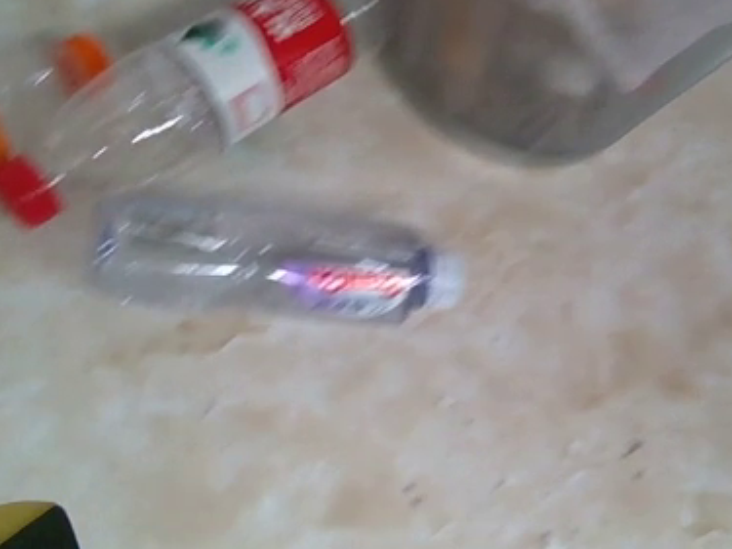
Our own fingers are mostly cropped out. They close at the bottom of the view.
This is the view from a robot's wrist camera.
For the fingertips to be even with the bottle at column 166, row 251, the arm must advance 29 centimetres.
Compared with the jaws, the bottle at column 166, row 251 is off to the left.
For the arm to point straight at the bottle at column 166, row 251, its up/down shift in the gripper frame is 10 centimetres down.
